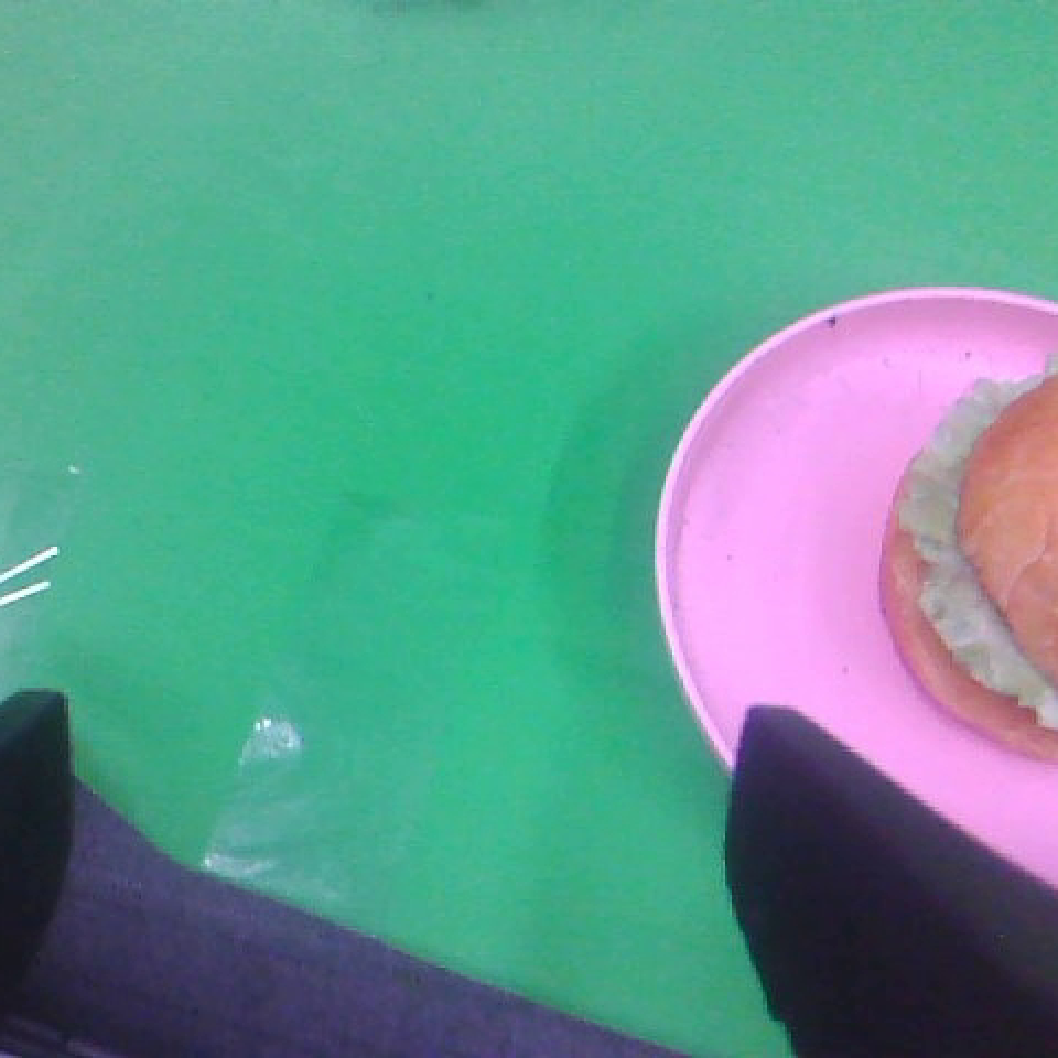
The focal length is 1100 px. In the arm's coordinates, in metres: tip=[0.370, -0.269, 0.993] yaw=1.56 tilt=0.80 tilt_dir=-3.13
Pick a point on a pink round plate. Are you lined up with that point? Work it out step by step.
Pink round plate: at (783, 530)
Spot straight below the gripper: (403, 921)
Gap right in the picture ~ 0.125 m
Gap up in the picture ~ 0.117 m
Picture right, in the arm's axes = (cos(yaw), sin(yaw)) = (cos(1.56), sin(1.56)) = (0.011, 1.000)
Picture up, in the arm's axes = (-sin(yaw), cos(yaw)) = (-1.000, 0.011)
Move = gap right * picture right + gap up * picture up = 0.125 * (0.011, 1.000) + 0.117 * (-1.000, 0.011) = (-0.116, 0.126) m
New position = tip + move = (0.370, -0.269) + (-0.116, 0.126) = (0.254, -0.143) m
Distance to move = sqrt((-0.116)**2 + 0.126**2) = 0.171 m
Lined up (within 0.02 m)? 0.171 >= 0.02, so no
